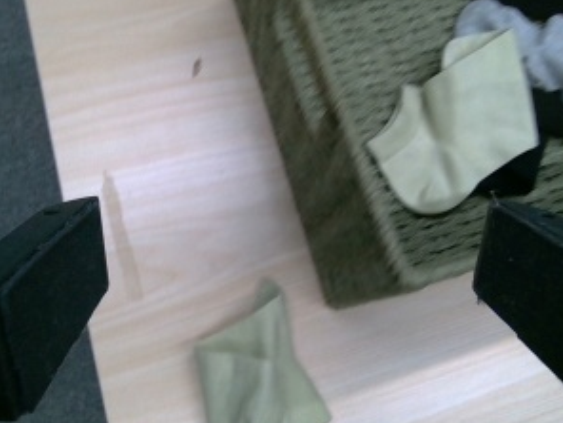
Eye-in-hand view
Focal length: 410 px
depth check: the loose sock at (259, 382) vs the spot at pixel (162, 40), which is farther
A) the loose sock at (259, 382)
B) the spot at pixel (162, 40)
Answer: B
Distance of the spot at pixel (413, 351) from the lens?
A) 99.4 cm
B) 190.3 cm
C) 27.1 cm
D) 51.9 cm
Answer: C
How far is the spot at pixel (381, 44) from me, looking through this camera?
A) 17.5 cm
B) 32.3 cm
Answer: B
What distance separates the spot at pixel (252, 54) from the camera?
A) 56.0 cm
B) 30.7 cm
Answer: B
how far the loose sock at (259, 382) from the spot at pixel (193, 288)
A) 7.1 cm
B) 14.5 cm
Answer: A
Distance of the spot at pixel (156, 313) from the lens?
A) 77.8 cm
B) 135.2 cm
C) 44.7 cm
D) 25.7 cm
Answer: D
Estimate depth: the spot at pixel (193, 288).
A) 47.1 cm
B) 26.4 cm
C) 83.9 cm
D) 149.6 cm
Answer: B
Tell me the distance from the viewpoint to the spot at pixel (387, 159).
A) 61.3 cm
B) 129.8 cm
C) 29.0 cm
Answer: C
